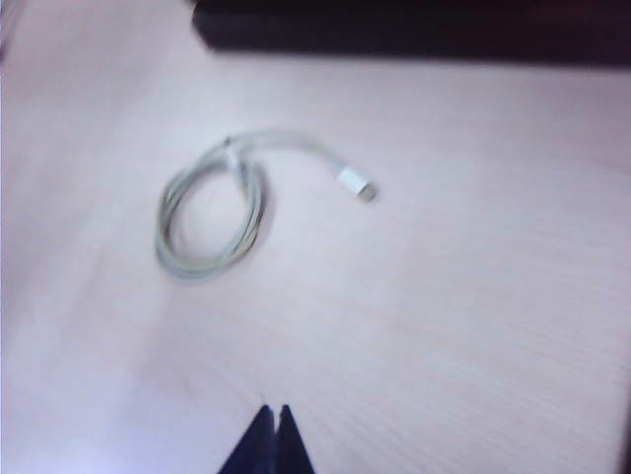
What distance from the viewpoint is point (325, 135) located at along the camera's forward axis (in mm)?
265

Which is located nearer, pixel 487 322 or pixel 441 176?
pixel 487 322

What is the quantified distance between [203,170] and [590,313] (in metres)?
0.230

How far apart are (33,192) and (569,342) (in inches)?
15.20

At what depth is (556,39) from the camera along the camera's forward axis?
0.689 ft

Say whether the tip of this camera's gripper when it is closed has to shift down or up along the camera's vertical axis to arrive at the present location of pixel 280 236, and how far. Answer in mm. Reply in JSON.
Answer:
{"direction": "up", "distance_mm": 37}

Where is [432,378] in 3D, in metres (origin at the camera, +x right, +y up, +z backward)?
(0.049, -0.063, -0.197)

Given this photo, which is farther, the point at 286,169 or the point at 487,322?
the point at 286,169

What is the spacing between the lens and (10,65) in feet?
1.483

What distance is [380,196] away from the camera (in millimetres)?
237

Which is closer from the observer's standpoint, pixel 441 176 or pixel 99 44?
pixel 441 176

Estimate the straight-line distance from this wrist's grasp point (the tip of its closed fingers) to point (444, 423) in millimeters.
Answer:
119

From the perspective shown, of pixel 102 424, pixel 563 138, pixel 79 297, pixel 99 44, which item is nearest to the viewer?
pixel 563 138

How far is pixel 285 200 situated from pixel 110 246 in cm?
13.3

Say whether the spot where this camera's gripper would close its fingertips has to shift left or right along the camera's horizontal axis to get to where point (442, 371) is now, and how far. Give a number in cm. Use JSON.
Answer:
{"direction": "right", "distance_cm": 6.2}

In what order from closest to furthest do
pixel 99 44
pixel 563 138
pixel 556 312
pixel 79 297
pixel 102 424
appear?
pixel 556 312
pixel 563 138
pixel 102 424
pixel 79 297
pixel 99 44

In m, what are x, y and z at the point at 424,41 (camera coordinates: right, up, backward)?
(0.055, 0.104, -0.241)

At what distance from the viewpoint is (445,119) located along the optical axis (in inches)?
9.34

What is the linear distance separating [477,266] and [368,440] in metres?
0.092

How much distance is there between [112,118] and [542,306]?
32.8cm

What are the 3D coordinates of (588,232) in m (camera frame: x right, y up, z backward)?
(0.114, 0.001, -0.192)

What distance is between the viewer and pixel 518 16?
211 millimetres

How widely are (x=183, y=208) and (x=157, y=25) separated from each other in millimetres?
182

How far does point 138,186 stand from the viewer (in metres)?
0.315

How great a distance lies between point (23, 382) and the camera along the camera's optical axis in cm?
29.6

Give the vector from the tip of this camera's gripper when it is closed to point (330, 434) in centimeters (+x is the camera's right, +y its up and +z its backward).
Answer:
(1.3, -5.4, -11.1)

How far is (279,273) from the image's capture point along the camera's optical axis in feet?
0.807
